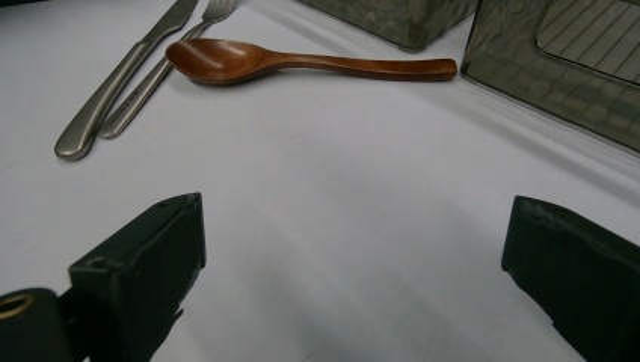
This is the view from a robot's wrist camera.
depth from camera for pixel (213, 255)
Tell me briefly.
Close to 5.6 inches.

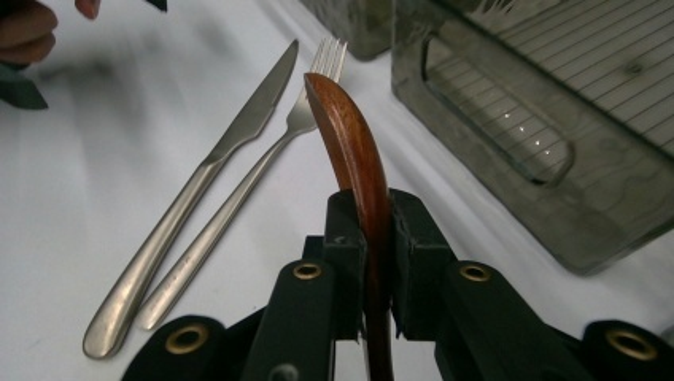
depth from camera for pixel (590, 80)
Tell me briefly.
Close to 8.2 inches.

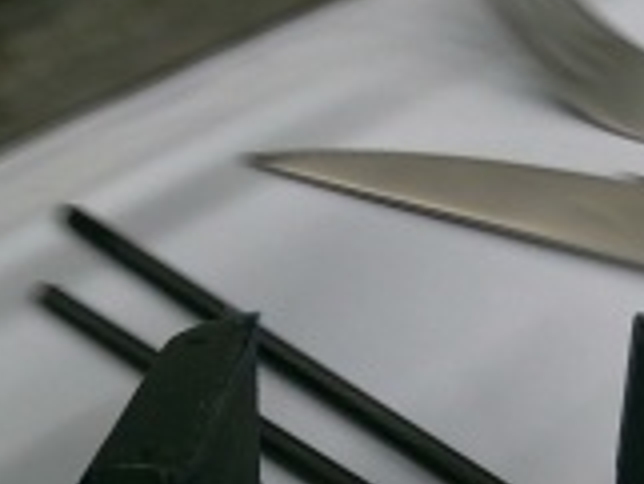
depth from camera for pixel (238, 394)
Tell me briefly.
Close to 3.4 inches.

